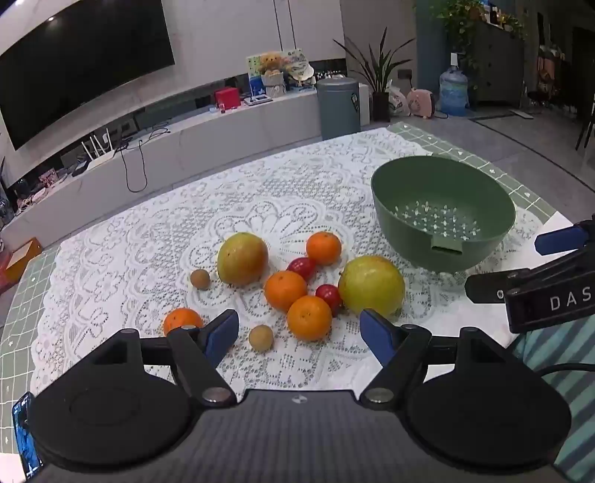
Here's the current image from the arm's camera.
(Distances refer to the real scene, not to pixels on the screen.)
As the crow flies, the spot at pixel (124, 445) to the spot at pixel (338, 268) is 0.3 m.
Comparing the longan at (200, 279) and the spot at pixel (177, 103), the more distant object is the spot at pixel (177, 103).
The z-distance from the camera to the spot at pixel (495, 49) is 1.7 m.
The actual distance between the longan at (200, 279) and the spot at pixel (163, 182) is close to 1.4 m.
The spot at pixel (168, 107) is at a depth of 1.5 m.
